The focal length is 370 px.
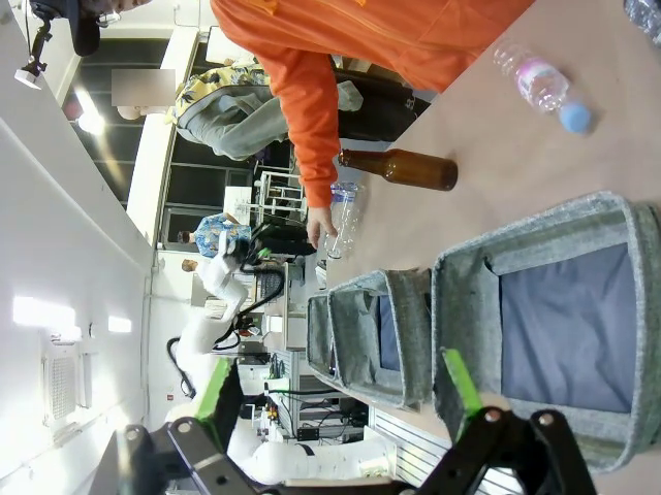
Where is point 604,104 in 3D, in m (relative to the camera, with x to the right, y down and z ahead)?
(0.288, -0.158, 0.293)

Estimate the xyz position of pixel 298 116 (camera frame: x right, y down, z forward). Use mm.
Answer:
(-71, -305, 778)

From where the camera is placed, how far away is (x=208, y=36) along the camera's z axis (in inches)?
255.11

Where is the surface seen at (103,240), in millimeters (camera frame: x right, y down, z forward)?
(-2430, -143, 3462)

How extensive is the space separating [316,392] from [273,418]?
0.610 metres

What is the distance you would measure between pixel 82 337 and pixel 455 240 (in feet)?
11.496

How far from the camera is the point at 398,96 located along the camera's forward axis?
135.6 centimetres

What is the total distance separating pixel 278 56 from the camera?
26.07 inches

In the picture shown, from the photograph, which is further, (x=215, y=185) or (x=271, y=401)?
(x=215, y=185)

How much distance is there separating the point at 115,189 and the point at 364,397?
19.464 feet

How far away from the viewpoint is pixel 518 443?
0.089 meters

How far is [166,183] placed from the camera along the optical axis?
5693 millimetres

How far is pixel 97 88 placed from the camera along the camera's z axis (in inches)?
214.09

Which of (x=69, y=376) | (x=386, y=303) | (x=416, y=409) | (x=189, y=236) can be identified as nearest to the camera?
(x=416, y=409)

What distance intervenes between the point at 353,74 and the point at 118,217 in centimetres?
361.7

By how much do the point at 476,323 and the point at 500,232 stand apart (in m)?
0.163

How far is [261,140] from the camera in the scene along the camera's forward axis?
45.30 inches

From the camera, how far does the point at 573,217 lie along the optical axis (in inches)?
10.83

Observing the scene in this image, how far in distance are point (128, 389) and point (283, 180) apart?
3.551m

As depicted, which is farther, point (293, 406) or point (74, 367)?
point (74, 367)

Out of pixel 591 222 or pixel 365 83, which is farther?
pixel 365 83

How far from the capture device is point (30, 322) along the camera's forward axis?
1.948m

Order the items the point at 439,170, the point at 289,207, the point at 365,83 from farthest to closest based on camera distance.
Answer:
the point at 289,207 > the point at 365,83 > the point at 439,170
